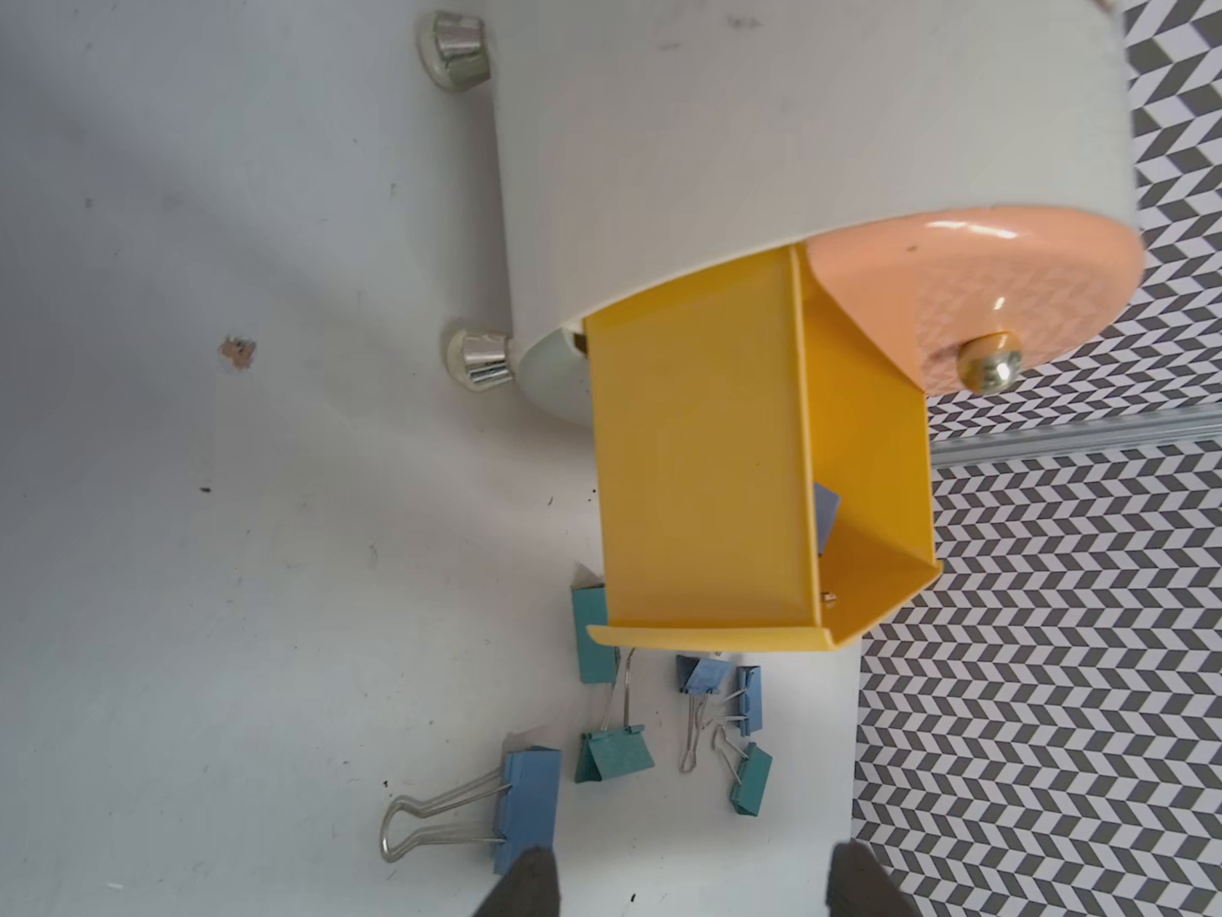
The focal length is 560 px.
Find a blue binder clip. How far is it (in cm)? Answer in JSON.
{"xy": [527, 778], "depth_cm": 27.3}
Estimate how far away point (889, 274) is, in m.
0.151
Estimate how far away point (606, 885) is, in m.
0.338
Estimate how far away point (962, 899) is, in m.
0.749
